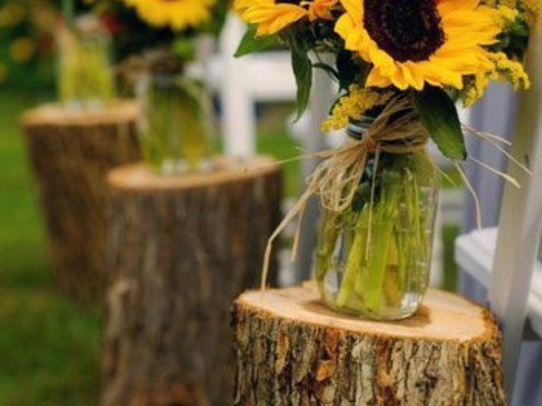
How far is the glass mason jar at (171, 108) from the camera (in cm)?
261.7
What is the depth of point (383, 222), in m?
1.467
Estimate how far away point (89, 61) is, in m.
3.662
